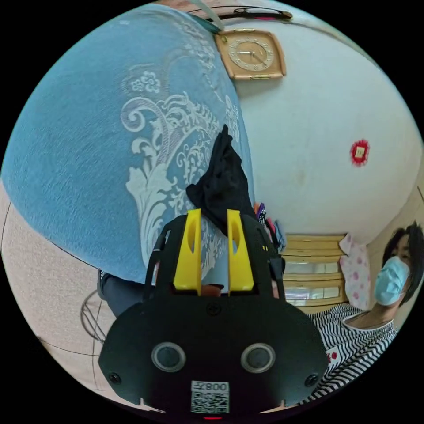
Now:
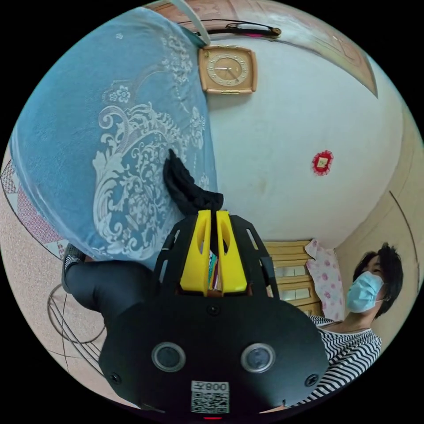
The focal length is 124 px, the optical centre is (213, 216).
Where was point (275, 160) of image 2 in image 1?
[313, 149]
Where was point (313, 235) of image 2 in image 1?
[348, 229]
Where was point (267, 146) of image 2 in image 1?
[305, 134]
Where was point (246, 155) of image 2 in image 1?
[283, 144]
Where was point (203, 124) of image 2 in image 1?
[236, 114]
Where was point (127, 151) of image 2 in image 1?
[171, 159]
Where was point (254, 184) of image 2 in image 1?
[291, 175]
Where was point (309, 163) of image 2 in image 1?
[347, 152]
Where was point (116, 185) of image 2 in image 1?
[166, 209]
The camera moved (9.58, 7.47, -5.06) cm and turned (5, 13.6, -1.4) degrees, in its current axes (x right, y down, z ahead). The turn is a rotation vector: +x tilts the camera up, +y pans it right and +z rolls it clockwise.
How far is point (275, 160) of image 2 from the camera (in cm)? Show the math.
In image 1: (313, 149)
Lens distortion: too large to triangulate
Depth by eye ≈ 132.6 cm
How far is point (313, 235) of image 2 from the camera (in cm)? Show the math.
In image 1: (348, 229)
Lens distortion: too large to triangulate
Depth by eye ≈ 242.1 cm
